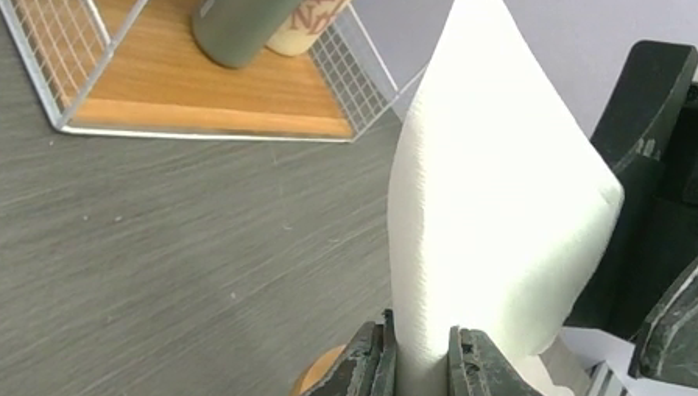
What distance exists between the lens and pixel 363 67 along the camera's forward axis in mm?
788

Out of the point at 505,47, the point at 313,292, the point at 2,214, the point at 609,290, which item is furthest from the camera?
the point at 313,292

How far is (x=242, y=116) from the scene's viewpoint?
0.596 metres

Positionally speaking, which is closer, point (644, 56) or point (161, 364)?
point (644, 56)

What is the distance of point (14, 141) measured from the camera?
0.454 meters

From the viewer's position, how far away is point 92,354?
400mm

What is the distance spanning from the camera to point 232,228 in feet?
1.733

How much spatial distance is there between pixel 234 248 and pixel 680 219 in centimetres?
36.3

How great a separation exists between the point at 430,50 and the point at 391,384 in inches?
28.07

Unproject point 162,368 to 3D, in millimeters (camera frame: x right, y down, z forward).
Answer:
(-112, 105, 421)

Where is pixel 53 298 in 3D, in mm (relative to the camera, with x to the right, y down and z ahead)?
(-167, 58, 405)

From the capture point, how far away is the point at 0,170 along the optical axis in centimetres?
43.4

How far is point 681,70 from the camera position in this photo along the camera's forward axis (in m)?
0.212

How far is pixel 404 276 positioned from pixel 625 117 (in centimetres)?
12.1

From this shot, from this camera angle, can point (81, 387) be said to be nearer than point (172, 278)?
Yes

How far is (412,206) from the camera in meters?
0.127

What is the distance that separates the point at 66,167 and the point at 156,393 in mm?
162

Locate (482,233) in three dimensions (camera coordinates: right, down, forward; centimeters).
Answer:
(2.7, 0.7, 13.2)

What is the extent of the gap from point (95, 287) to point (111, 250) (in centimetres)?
3.2

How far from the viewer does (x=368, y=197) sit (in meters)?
0.670

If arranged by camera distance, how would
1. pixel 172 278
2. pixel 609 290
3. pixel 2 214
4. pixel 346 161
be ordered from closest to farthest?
pixel 609 290
pixel 2 214
pixel 172 278
pixel 346 161

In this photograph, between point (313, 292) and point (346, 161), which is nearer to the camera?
point (313, 292)

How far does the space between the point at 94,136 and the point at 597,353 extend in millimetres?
612
